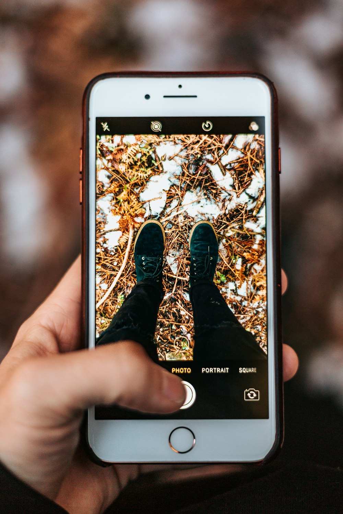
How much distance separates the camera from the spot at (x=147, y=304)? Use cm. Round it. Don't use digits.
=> Twenty-one centimetres
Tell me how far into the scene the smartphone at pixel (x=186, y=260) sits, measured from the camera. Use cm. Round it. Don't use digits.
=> Twenty-one centimetres
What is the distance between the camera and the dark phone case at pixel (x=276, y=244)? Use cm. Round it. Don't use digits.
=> Twenty-one centimetres
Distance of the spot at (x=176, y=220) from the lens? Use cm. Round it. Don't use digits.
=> Twenty-one centimetres
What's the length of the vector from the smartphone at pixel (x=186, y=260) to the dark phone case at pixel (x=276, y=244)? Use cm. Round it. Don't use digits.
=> Four centimetres
